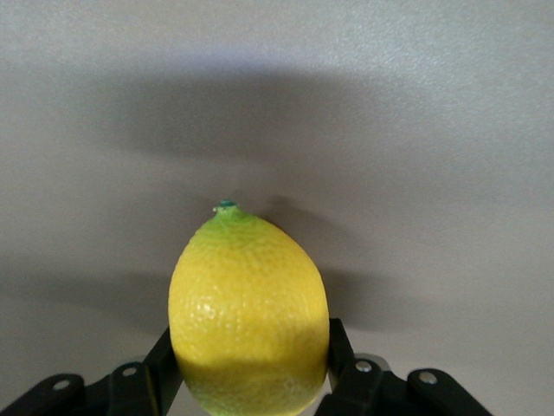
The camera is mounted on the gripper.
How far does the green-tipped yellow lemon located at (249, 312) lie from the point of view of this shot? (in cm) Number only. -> 10.5
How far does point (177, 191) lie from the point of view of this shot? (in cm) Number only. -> 14.9
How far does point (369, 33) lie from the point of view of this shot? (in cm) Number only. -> 12.2
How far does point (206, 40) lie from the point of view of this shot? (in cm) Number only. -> 12.8
